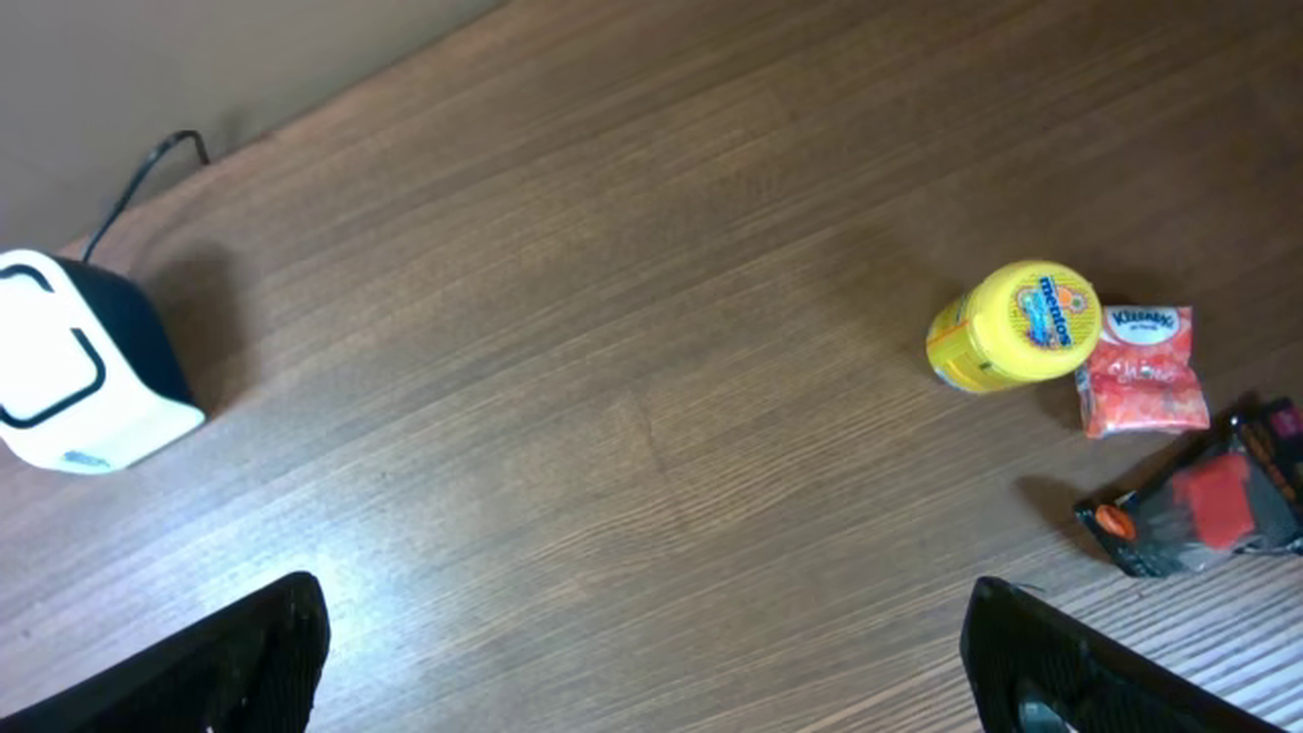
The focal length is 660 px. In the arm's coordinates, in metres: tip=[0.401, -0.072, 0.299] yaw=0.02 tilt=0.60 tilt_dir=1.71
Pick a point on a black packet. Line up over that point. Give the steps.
Black packet: pixel (1214, 510)
Spot straight below the gripper: (689, 505)
Gap right in the picture ≈ 0.277 m
Gap up in the picture ≈ 0.001 m
Picture right, in the arm's axes = (cos(yaw), sin(yaw)) = (cos(0.02), sin(0.02)) = (1.000, 0.020)
Picture up, in the arm's axes = (-sin(yaw), cos(yaw)) = (-0.020, 1.000)
Move = gap right · picture right + gap up · picture up = 0.277 · (1.000, 0.020) + 0.001 · (-0.020, 1.000) = (0.277, 0.007) m
New position = tip + move = (0.401, -0.072) + (0.277, 0.007) = (0.678, -0.065) m
Distance to move = √(0.277² + 0.007²) = 0.277 m
Lined up before the move (within 0.02 m)? 0.277 ≥ 0.02, so no
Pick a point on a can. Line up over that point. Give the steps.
Can: pixel (1014, 334)
Spot straight below the gripper: (689, 505)
Gap right in the picture ≈ 0.155 m
Gap up in the picture ≈ 0.084 m
Picture right, in the arm's axes = (cos(yaw), sin(yaw)) = (cos(0.02), sin(0.02)) = (1.000, 0.020)
Picture up, in the arm's axes = (-sin(yaw), cos(yaw)) = (-0.020, 1.000)
Move = gap right · picture right + gap up · picture up = 0.155 · (1.000, 0.020) + 0.084 · (-0.020, 1.000) = (0.153, 0.087) m
New position = tip + move = (0.401, -0.072) + (0.153, 0.087) = (0.554, 0.015) m
Distance to move = √(0.153² + 0.087²) = 0.176 m
Lined up before the move (within 0.02 m)? 0.176 ≥ 0.02, so no
